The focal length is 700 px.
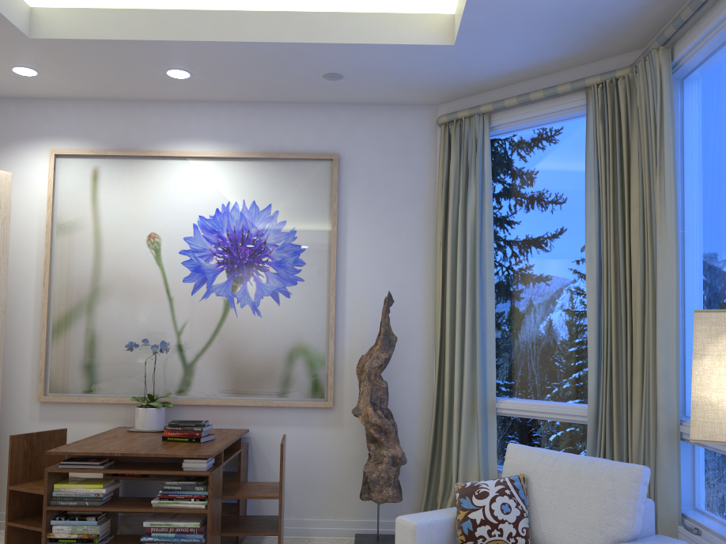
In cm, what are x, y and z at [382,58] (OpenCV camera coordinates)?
(10, -105, 349)

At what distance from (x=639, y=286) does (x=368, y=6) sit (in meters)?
1.83

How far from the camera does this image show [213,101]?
4.16 meters

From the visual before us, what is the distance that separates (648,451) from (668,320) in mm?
575

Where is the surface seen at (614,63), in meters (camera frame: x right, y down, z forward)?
(1.21, -1.00, 3.39)

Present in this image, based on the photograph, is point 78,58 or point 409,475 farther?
point 409,475

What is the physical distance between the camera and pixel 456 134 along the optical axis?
3.94 m

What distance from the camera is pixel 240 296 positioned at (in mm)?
4038

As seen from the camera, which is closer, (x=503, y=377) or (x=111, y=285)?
(x=503, y=377)

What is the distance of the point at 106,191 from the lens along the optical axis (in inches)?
162

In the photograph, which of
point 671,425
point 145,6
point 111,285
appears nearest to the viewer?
point 671,425

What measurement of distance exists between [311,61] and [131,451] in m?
2.05

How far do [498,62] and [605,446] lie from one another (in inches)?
75.6

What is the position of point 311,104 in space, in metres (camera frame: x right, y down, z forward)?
(-0.30, -0.98, 4.15)

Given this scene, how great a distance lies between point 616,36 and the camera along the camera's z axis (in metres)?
3.18

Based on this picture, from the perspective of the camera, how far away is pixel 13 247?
410cm

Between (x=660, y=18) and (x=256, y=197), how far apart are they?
7.43 feet

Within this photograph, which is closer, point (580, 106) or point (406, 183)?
point (580, 106)

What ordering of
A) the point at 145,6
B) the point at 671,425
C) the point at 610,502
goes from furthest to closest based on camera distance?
the point at 145,6
the point at 671,425
the point at 610,502

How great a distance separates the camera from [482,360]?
3.69 metres

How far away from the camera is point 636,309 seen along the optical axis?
3087 millimetres

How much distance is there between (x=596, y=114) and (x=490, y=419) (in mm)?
1623

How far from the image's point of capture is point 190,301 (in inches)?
159
